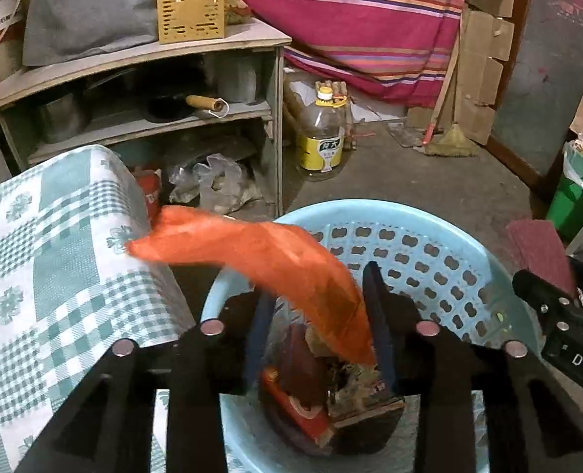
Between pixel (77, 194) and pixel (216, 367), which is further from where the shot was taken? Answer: pixel (77, 194)
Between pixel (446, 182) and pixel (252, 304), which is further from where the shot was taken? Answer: pixel (446, 182)
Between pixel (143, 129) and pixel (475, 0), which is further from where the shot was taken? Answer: pixel (475, 0)
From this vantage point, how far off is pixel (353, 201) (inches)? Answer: 10.1 inches
